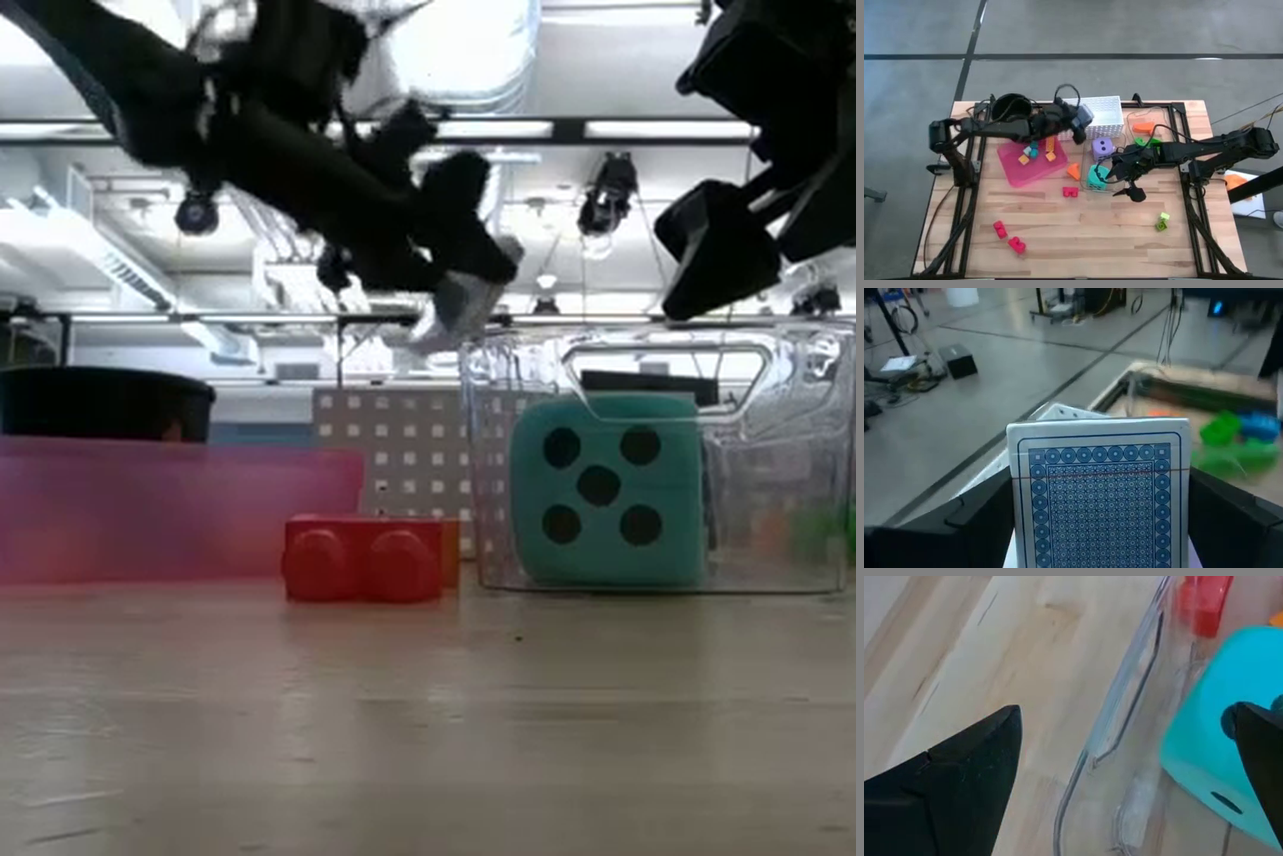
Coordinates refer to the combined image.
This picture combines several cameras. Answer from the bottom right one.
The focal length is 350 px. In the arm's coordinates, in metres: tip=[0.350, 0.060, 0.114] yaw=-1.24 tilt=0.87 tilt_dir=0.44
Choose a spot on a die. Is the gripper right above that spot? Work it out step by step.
Die: pixel (1278, 671)
Where the gripper would land: (1146, 789)
Gap right in the image ≈ 0.062 m
Gap up in the image ≈ 0.035 m
Image right, in the arm's axes = (cos(yaw), sin(yaw)) = (cos(-1.24), sin(-1.24)) = (0.325, -0.946)
Image up, in the arm's axes = (-sin(yaw), cos(yaw)) = (0.946, 0.325)
Move = gap right · image right + gap up · image up = 0.062 · (0.325, -0.946) + 0.035 · (0.946, 0.325) = (0.053, -0.047) m
New position = tip + move = (0.350, 0.060) + (0.053, -0.047) = (0.403, 0.013) m
Length of the move = √(0.053² + (-0.047)²) = 0.071 m
Lined up (within 0.02 m)? 0.071 ≥ 0.02, so no
